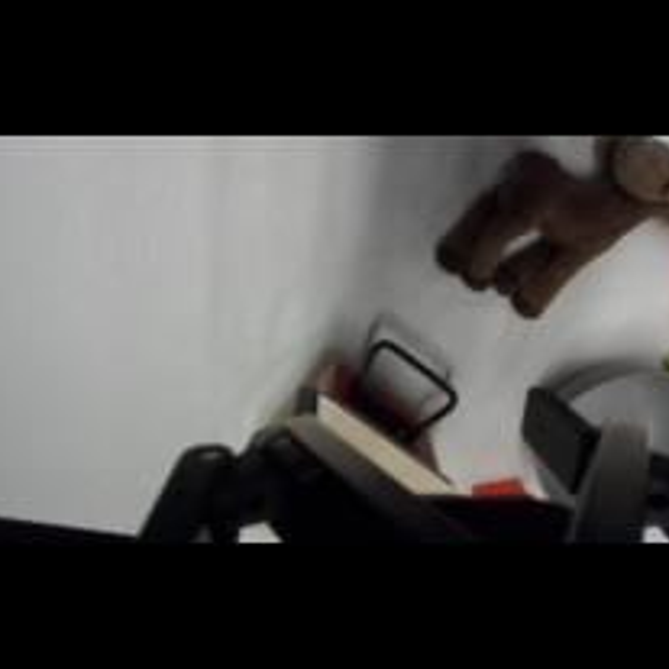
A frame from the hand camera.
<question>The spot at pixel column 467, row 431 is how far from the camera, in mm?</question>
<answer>Around 451 millimeters.</answer>
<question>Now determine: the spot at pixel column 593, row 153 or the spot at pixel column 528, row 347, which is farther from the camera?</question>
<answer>The spot at pixel column 528, row 347 lies farther out.</answer>
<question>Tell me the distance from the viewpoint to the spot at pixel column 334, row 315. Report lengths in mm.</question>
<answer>I'd estimate 424 millimeters.</answer>
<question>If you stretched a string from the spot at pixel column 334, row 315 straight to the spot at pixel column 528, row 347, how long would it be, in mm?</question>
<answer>Close to 211 millimeters.</answer>
